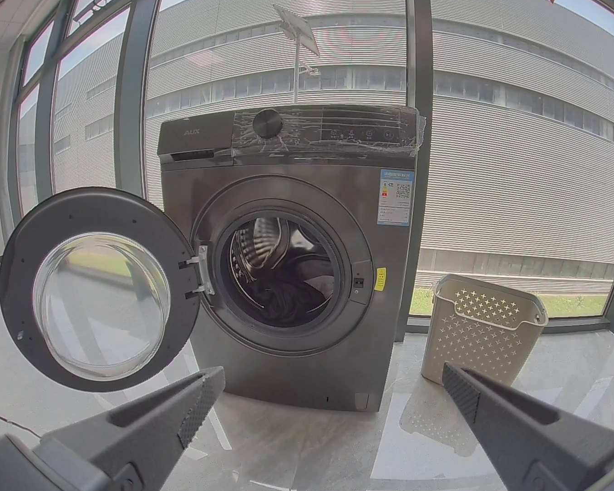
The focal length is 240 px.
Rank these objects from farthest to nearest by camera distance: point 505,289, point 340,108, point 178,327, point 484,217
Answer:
1. point 484,217
2. point 505,289
3. point 178,327
4. point 340,108

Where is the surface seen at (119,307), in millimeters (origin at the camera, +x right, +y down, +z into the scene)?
(-398, 127, 425)

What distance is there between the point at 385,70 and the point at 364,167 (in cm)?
74.8

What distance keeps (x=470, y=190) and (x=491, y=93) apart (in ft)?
1.493

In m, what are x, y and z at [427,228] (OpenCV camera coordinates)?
(0.523, -0.076, 0.954)

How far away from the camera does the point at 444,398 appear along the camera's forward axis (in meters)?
0.656

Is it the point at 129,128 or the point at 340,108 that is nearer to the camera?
the point at 340,108

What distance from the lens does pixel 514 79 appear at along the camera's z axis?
66.4 cm

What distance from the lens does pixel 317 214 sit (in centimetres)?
49.7

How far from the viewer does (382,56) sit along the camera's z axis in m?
0.822

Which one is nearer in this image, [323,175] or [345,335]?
[323,175]

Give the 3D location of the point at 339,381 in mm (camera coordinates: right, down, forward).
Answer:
(86, 385, 609)

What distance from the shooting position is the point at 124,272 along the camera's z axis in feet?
1.391

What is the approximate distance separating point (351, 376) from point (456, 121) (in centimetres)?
103.2

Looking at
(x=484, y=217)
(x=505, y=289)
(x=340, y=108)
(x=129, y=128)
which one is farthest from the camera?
(x=129, y=128)

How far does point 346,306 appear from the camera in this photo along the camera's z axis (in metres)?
0.543

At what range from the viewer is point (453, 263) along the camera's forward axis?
966mm

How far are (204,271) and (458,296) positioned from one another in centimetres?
92.2

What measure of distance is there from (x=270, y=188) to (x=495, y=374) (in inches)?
34.52

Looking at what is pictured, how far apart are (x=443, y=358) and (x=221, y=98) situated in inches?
58.13

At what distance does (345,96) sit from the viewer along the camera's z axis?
90.7 centimetres

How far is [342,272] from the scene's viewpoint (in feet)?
1.716

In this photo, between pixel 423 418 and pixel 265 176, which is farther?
pixel 423 418
